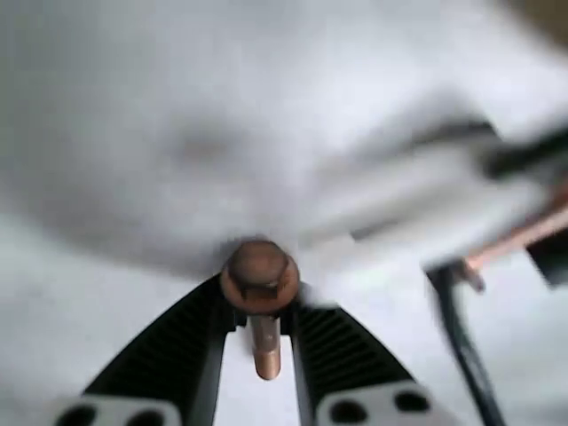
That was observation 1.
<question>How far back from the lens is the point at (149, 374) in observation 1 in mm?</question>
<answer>Roughly 85 mm.</answer>
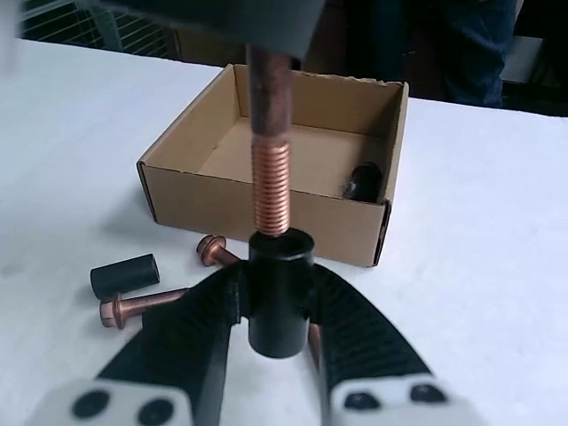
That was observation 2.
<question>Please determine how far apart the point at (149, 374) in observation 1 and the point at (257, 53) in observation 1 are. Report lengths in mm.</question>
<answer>They're about 71 mm apart.</answer>
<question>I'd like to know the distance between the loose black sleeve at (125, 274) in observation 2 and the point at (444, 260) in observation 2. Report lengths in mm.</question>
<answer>Just about 191 mm.</answer>
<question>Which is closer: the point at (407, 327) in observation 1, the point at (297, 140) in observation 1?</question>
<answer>The point at (297, 140) in observation 1 is closer.</answer>
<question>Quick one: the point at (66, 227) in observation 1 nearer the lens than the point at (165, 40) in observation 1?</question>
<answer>No.</answer>
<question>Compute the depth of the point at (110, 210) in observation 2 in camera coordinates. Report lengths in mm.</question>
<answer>Approximately 282 mm.</answer>
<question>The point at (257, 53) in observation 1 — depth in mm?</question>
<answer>83 mm or so.</answer>
